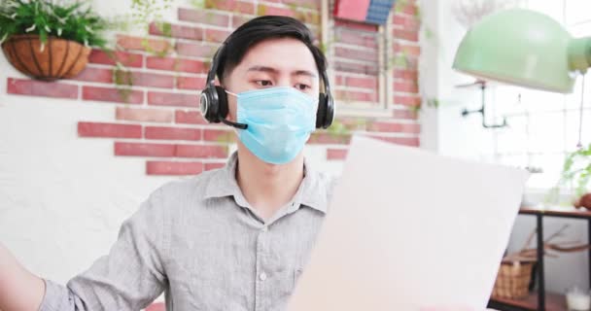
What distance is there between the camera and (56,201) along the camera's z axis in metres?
1.90

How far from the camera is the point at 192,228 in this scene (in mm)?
1211

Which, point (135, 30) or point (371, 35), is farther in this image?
point (371, 35)

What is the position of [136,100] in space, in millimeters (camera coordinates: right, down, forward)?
(-652, -225, 2076)

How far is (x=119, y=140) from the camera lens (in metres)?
2.03

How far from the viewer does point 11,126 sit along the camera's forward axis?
6.02 feet

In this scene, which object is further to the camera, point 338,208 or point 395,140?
point 395,140

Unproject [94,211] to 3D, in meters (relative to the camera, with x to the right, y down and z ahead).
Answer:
(-0.78, 0.22, 1.97)

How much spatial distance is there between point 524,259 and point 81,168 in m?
2.05

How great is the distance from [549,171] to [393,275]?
242cm

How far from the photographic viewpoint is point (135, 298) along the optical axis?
1.16m

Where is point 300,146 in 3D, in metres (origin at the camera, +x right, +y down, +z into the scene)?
(0.01, -0.02, 1.26)

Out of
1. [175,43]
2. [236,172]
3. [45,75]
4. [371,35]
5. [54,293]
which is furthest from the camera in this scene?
[371,35]

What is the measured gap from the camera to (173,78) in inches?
85.1

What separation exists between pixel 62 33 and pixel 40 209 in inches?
25.7

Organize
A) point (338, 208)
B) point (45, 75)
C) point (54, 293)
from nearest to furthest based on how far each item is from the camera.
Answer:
point (338, 208) < point (54, 293) < point (45, 75)

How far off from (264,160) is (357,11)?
62.6 inches

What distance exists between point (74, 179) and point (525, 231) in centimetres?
227

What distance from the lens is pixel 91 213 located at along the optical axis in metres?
1.97

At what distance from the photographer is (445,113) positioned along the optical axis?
2.84 m

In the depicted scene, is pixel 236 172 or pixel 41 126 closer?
pixel 236 172

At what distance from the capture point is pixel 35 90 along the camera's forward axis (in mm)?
1869

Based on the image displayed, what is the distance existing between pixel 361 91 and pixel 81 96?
1385mm
